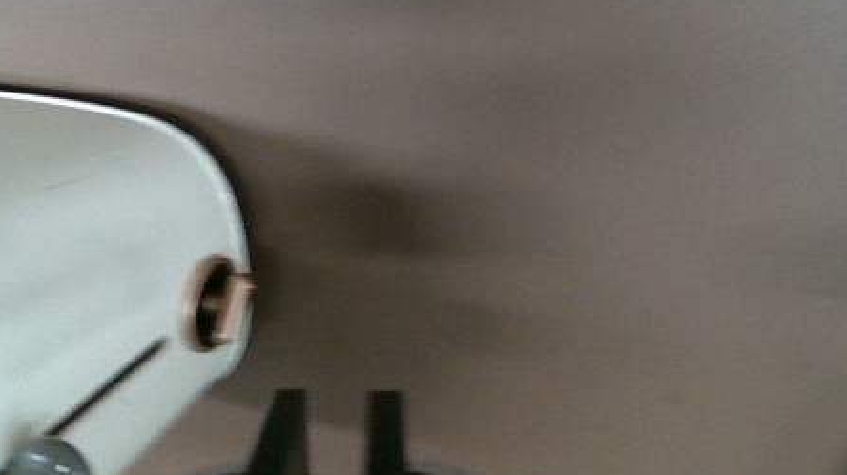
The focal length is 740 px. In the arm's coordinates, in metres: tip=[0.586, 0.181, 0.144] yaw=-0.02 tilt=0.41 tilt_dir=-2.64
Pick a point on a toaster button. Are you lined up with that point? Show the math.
Toaster button: pixel (50, 472)
Spot straight below the gripper: (495, 186)
Offset right in the picture ≈ -0.089 m
Offset up in the picture ≈ -0.042 m
Picture right, in the arm's axes = (cos(yaw), sin(yaw)) = (cos(-0.02), sin(-0.02)) = (1.000, -0.020)
Picture up, in the arm's axes = (-sin(yaw), cos(yaw)) = (0.020, 1.000)
Move = offset right * picture right + offset up * picture up = -0.089 * (1.000, -0.020) + (-0.042) * (0.020, 1.000) = (-0.090, -0.040) m
Target = tip + move = (0.586, 0.181) + (-0.090, -0.040) = (0.496, 0.141) m
Length of the move = sqrt((-0.090)^2 + (-0.040)^2) = 0.098 m
Lined up (within 0.02 m)? 0.098 >= 0.02, so no
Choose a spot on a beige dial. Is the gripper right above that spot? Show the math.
Beige dial: pixel (218, 300)
Spot straight below the gripper: (495, 186)
Offset right in the picture ≈ -0.100 m
Offset up in the picture ≈ -0.044 m
Picture right, in the arm's axes = (cos(yaw), sin(yaw)) = (cos(-0.02), sin(-0.02)) = (1.000, -0.020)
Picture up, in the arm's axes = (-sin(yaw), cos(yaw)) = (0.020, 1.000)
Move = offset right * picture right + offset up * picture up = -0.100 * (1.000, -0.020) + (-0.044) * (0.020, 1.000) = (-0.101, -0.042) m
Target = tip + move = (0.586, 0.181) + (-0.101, -0.042) = (0.485, 0.139) m
Length of the move = sqrt((-0.101)^2 + (-0.042)^2) = 0.109 m
Lined up (within 0.02 m)? 0.109 >= 0.02, so no
